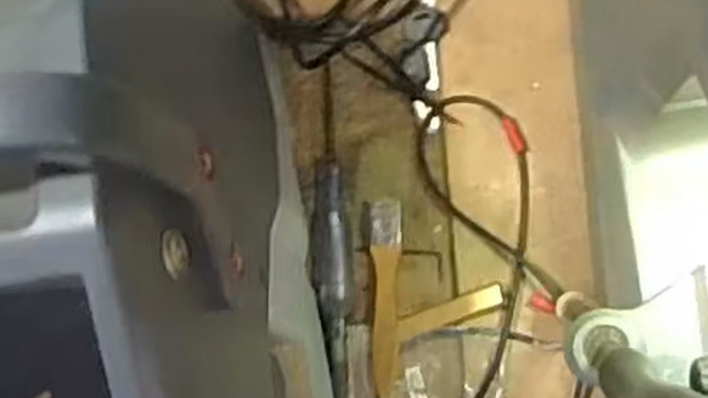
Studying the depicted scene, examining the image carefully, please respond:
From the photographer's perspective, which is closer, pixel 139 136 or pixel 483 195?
pixel 139 136

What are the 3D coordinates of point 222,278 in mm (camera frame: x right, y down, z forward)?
(-60, 37, 448)

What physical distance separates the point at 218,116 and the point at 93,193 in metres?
0.160

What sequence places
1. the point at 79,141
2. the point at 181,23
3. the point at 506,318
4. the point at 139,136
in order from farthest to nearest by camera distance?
the point at 506,318 → the point at 181,23 → the point at 139,136 → the point at 79,141

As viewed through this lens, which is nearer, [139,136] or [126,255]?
[126,255]

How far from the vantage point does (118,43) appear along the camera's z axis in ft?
1.421

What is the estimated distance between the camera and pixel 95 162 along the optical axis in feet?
1.234

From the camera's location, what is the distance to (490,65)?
658 mm

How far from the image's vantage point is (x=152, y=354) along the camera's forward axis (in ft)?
1.290

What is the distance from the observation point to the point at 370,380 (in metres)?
0.633

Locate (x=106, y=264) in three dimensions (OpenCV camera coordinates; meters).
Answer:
(-0.095, 0.025, 0.377)

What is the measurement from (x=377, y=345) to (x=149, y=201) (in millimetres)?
264

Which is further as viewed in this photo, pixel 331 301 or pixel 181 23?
pixel 331 301

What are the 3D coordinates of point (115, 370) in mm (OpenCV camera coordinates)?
(-94, 67, 382)

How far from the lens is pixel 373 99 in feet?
2.203

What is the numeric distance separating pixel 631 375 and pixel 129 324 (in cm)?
21.5

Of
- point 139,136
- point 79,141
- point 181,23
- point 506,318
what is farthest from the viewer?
point 506,318

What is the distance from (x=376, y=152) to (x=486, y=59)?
97 millimetres

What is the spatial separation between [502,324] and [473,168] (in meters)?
0.105

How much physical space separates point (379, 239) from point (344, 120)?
0.086 m

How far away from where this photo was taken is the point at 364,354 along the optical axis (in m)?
0.634

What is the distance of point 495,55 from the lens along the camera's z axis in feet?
2.159

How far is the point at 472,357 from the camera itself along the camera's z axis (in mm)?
627
